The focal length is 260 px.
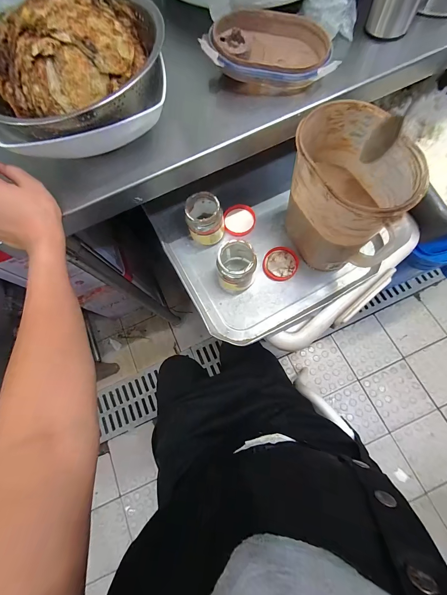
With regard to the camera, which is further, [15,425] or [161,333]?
[161,333]

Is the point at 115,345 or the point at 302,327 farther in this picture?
the point at 115,345

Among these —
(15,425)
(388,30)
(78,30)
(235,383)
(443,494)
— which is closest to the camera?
(15,425)

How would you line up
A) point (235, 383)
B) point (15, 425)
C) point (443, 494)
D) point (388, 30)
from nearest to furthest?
point (15, 425), point (388, 30), point (235, 383), point (443, 494)

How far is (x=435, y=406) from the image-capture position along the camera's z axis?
952 millimetres

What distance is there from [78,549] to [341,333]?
3.483 feet

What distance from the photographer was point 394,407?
0.974m

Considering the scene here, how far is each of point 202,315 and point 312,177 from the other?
275 mm

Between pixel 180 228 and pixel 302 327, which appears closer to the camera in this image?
pixel 302 327

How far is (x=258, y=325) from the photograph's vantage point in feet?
1.524

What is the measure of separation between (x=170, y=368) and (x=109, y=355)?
596 millimetres

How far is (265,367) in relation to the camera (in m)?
0.600

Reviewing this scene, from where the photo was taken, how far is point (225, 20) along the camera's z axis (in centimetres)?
35.9

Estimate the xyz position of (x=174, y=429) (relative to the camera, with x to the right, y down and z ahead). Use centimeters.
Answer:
(-10.6, 28.5, 55.8)

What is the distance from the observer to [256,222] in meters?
0.515

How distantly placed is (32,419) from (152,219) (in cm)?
39.7

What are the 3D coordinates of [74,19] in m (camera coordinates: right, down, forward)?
(-0.156, -0.292, 0.270)

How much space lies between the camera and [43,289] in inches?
11.14

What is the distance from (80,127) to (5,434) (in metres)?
0.311

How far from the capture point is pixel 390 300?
1079 millimetres

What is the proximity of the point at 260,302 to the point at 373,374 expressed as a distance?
804 mm

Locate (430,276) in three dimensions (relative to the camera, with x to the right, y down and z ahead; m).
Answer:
(0.868, -0.090, 1.080)

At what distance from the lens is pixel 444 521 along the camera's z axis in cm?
84.1
